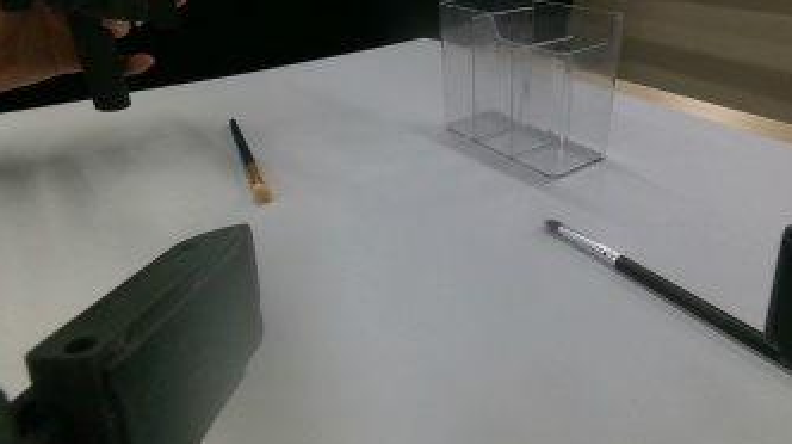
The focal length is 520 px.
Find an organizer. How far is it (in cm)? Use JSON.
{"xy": [530, 51], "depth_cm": 32.4}
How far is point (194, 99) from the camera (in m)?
0.519
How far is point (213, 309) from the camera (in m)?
0.072
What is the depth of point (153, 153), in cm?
40.7
